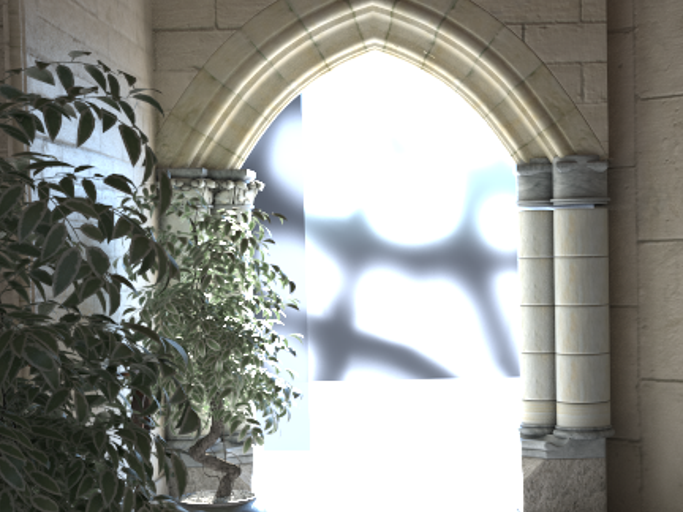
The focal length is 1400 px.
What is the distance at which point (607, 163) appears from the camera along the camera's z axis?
654 centimetres

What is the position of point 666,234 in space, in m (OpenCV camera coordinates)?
(1.54, -0.11, 6.57)

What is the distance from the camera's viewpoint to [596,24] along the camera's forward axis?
658 cm

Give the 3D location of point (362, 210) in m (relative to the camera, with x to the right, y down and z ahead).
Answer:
(0.13, -0.27, 8.53)

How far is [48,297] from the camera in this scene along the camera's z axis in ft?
16.1

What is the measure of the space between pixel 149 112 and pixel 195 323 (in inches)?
59.2

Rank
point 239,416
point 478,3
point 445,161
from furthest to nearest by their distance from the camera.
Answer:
point 445,161, point 478,3, point 239,416

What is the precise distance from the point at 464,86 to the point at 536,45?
41cm

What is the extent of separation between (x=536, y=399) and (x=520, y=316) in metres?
0.41

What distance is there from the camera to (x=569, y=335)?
656cm

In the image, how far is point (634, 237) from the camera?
264 inches

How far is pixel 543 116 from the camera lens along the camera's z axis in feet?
21.6

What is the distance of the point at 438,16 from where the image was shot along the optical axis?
664 cm

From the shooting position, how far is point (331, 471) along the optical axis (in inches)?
340

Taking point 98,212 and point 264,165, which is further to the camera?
point 264,165

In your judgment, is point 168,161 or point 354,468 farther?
point 354,468

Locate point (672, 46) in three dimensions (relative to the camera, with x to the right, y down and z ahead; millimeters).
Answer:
(1559, -990, 6541)

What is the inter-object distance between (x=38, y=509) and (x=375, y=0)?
4.74 meters

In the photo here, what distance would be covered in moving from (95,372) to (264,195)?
20.2 feet

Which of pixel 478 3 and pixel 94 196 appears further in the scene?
pixel 478 3

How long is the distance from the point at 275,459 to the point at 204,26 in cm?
352

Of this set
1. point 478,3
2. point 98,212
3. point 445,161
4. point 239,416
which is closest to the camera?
point 98,212

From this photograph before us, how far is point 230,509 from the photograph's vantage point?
567cm
